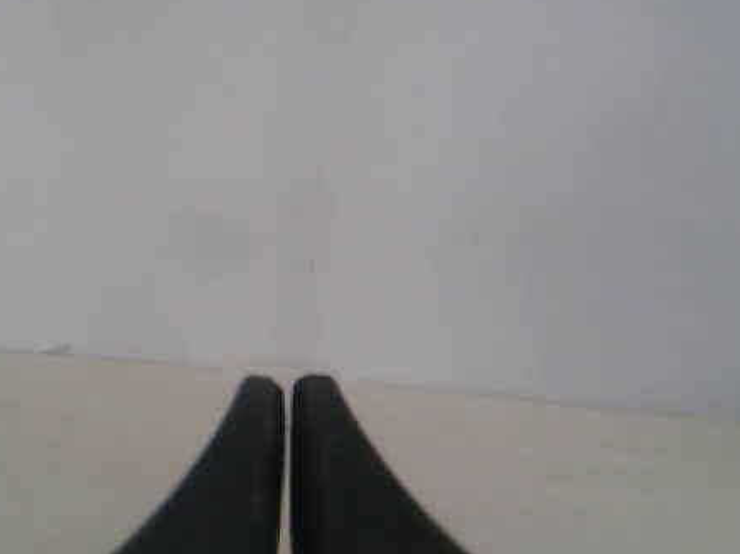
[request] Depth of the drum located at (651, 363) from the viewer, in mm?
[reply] I'd need a view that shows the drum, and this one doesn't.
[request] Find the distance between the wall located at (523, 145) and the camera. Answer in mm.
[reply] Its depth is about 632 millimetres.
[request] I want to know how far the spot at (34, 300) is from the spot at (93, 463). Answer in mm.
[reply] 187 millimetres or so.
